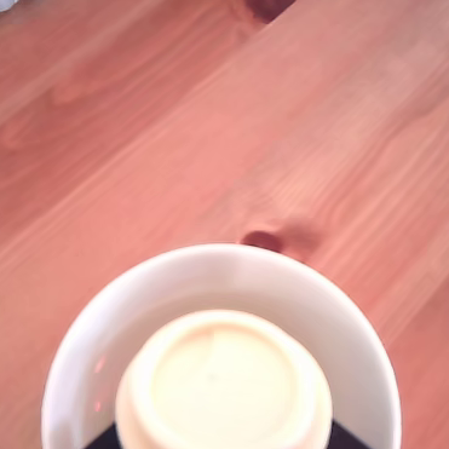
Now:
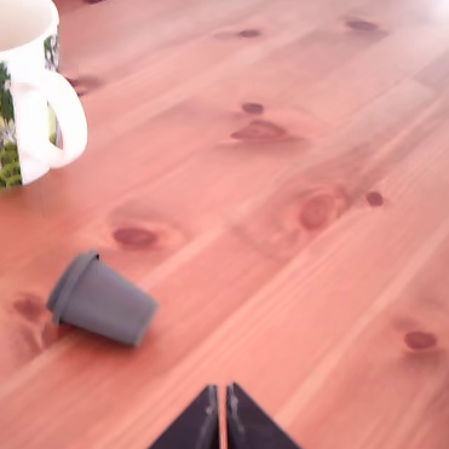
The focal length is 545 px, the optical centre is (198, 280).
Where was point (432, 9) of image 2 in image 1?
out of view
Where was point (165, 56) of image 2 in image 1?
[409, 147]
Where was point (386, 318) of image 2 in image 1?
out of view
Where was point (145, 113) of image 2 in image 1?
[402, 306]
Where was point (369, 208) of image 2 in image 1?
out of view
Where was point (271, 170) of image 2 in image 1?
out of view
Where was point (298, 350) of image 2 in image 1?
out of view
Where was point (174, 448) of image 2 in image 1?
on the gripper
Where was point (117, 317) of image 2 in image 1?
out of view
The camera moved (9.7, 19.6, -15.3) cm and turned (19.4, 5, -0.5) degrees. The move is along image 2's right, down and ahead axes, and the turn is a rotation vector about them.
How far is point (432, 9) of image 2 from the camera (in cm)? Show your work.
Match in image 1: out of view, so can't triangulate
Estimated depth ≈ 51.9 cm
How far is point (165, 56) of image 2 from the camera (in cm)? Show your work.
Match in image 1: (409, 147)
Lens distortion: small
Without the rotation = (409, 147) rotated by (-19.4, -5, 0.5) degrees = (352, 337)
Parallax in y = 337 − 56 = 281 px
Pixels from centre = 337 − 280 = 57 px
Depth = (focal length × move down − pixels from centre × move ahead) / parallax = (545 × 19.6 − 57 × (-15.3)) / 281 = (10682 − (-872.1)) / 281 = 11554.1 / 281 = 41.1 cm
